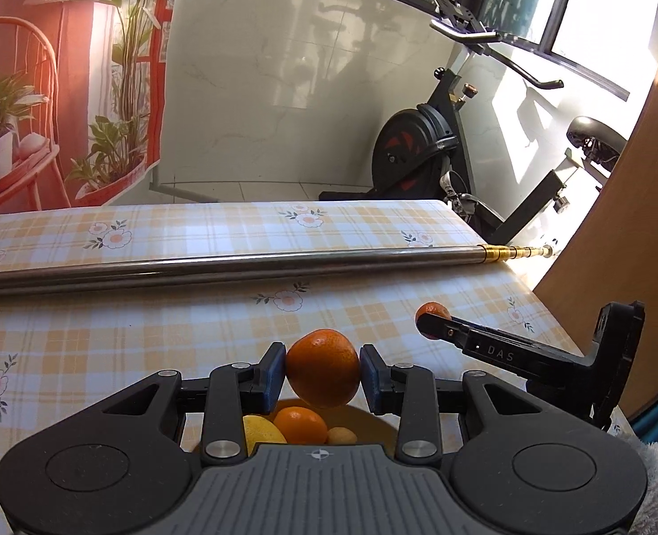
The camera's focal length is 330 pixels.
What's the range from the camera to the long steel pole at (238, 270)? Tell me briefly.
About 34 cm from the camera.
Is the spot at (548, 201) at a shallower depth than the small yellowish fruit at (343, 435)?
nope
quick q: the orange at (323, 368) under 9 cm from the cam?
nope
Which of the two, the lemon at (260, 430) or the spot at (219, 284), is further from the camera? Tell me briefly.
The spot at (219, 284) is further away.
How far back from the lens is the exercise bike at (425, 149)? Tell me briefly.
That's 114 cm.
